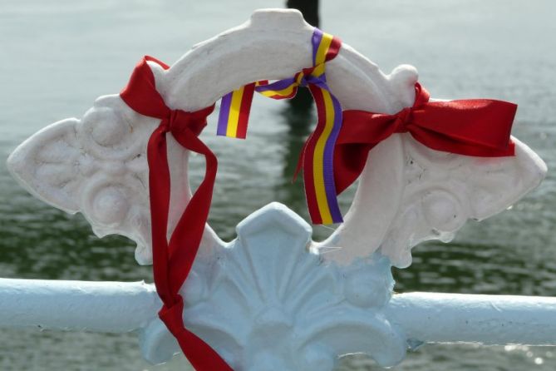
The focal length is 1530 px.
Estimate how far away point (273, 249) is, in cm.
144.5
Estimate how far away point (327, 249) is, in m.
1.45
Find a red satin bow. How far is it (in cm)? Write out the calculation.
Location: (427, 130)
Opposite edges: (336, 145), (514, 116)
Apparent span = sqrt((514 - 336)^2 + (145 - 116)^2) = 180 px
Actual span: about 16.5 cm
Depth = focal length * actual span / apparent span = 1530 * 16.5 / 180 = 140.2 cm
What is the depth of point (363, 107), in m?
1.42
